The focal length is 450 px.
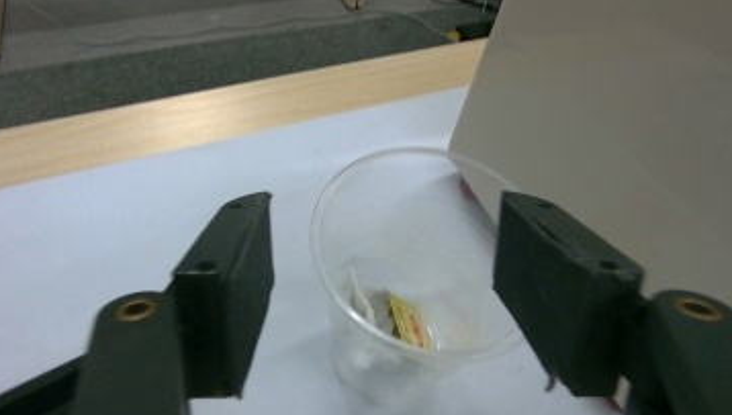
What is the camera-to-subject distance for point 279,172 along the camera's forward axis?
0.263 metres

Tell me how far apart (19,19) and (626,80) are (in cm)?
186.0

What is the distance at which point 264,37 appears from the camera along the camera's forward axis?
148.8 centimetres

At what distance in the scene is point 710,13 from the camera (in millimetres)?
115

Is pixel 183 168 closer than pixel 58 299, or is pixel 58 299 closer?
pixel 58 299

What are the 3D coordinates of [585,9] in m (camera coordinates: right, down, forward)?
(0.073, -0.066, 0.147)

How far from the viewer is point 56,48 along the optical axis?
52.61 inches

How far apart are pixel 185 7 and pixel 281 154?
157.9 centimetres

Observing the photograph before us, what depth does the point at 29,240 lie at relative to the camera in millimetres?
217

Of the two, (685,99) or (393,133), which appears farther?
(393,133)

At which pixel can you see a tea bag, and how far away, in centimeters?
[397, 317], 19.8 centimeters

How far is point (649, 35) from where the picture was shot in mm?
131

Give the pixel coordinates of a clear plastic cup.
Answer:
[407,274]

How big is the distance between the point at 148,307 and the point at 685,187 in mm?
147

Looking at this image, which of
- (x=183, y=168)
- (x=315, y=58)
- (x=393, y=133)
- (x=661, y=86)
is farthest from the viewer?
(x=315, y=58)

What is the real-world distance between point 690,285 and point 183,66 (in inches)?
57.59

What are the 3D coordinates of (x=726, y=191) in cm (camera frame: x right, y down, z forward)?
(9.9, -0.5, 12.4)

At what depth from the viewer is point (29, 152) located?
0.277m

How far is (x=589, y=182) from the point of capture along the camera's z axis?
0.167 meters
